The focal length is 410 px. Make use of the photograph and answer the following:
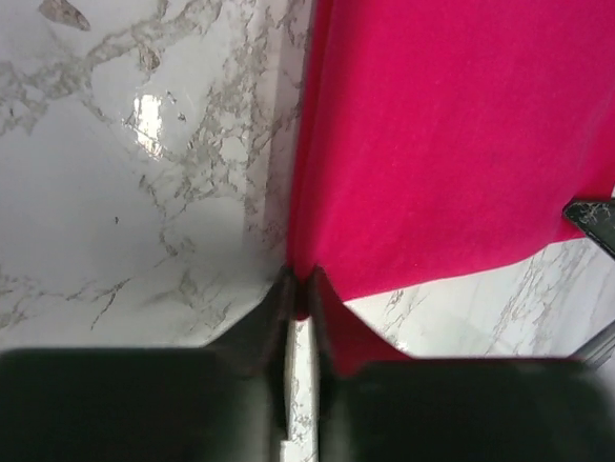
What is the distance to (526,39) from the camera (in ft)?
0.56

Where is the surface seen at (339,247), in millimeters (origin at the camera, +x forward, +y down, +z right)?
(152, 6, 12)

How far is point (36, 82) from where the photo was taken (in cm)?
8.5

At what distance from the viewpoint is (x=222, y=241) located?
0.13 m

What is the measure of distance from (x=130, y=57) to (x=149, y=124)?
16 mm

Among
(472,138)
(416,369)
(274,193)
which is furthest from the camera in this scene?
(472,138)

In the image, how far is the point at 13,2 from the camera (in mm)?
78

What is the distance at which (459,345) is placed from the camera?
0.28m

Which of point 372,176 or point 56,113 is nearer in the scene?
point 56,113

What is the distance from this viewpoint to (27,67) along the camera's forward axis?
3.26 inches

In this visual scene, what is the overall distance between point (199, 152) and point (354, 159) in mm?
52

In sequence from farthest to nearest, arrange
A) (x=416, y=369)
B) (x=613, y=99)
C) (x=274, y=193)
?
1. (x=613, y=99)
2. (x=274, y=193)
3. (x=416, y=369)

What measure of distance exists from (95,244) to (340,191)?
76 millimetres

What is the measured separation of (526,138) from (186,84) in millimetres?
172

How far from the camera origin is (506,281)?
287 millimetres

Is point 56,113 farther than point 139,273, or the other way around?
point 139,273

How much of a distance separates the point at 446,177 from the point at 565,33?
9.1 cm

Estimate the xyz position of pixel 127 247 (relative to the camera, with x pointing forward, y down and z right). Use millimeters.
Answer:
(111, 5, -49)

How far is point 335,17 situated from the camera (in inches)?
4.62

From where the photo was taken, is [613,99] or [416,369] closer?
[416,369]

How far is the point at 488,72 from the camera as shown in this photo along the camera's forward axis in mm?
164

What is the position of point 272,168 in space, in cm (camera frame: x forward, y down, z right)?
(13.0, -2.0, -1.1)

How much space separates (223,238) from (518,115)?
0.15 meters
